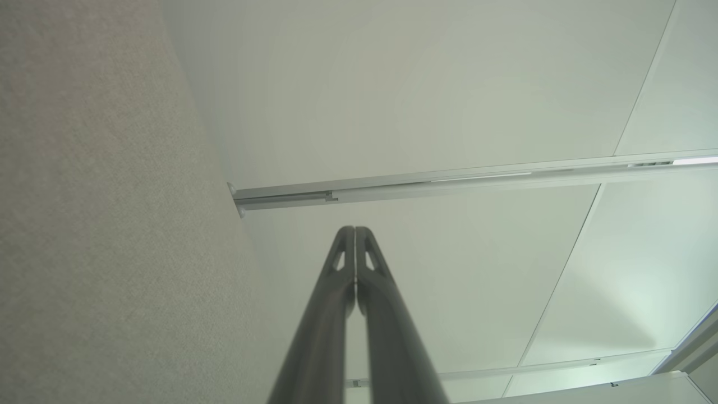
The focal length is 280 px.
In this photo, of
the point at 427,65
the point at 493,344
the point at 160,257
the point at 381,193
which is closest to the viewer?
the point at 160,257

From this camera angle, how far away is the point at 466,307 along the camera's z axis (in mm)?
934

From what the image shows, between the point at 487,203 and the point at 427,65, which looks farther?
the point at 487,203

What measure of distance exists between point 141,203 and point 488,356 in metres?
1.296

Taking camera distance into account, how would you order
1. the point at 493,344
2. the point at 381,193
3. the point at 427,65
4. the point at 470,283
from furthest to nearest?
1. the point at 493,344
2. the point at 470,283
3. the point at 381,193
4. the point at 427,65

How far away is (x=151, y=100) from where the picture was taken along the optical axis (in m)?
0.251

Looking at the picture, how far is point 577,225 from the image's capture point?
754 millimetres

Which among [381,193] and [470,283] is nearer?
[381,193]

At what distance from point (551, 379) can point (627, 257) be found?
2.502ft

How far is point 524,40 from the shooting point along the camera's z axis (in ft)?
1.681

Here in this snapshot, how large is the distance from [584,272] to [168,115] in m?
1.123

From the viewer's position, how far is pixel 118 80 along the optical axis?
0.699 ft

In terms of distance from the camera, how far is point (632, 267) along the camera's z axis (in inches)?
33.10

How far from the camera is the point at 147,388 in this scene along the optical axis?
204 mm

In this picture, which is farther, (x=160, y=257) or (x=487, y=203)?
(x=487, y=203)

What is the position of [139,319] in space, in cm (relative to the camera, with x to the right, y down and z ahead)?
(-16.7, 9.5, 20.6)

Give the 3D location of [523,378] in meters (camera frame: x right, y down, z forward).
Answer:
(0.742, 0.817, 1.195)

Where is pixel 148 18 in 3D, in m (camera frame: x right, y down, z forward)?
(-0.205, -0.174, 0.261)

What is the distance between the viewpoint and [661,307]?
95.5 cm

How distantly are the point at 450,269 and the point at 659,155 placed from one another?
593 mm

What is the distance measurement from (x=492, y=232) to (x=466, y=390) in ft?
3.075

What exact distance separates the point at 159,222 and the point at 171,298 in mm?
69

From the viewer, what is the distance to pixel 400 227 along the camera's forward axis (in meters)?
0.749
